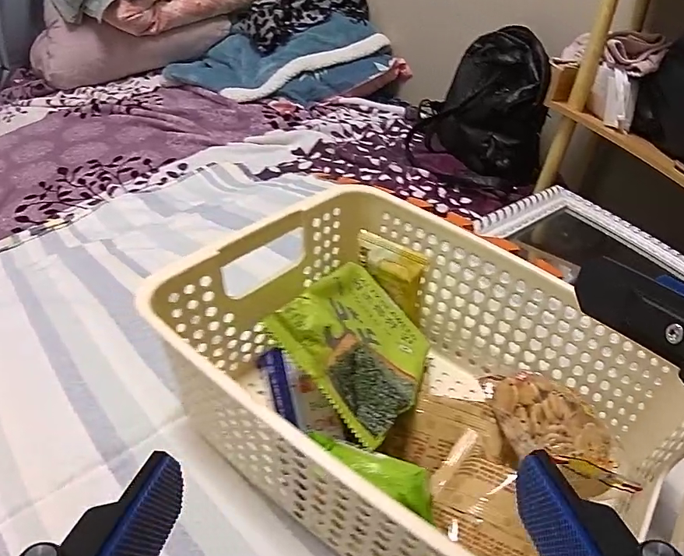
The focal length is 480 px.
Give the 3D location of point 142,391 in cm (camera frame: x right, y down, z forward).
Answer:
(-13.9, 7.6, 30.6)

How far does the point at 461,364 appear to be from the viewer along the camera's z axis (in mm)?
343

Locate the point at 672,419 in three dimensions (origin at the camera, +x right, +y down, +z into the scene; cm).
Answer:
(20.2, 8.0, 23.2)

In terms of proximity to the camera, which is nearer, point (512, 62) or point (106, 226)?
point (106, 226)

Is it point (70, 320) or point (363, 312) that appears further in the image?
point (70, 320)

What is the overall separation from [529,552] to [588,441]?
0.065 m

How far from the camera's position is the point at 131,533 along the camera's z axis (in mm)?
77

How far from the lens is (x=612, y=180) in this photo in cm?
90.5

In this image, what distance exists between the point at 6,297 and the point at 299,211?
1.054 feet

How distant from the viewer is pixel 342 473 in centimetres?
16.0

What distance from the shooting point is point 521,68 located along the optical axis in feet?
2.641

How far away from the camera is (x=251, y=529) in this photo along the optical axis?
23.3cm

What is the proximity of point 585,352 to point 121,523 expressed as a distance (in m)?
0.276

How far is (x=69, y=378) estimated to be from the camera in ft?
1.015

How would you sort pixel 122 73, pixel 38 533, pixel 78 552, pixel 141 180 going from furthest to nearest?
1. pixel 122 73
2. pixel 141 180
3. pixel 38 533
4. pixel 78 552

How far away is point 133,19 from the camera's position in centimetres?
103.7

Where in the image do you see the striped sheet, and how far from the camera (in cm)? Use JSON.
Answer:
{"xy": [40, 365], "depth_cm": 31.7}

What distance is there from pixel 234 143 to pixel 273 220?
2.061 ft

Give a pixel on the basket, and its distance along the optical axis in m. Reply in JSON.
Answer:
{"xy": [226, 318], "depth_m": 0.288}
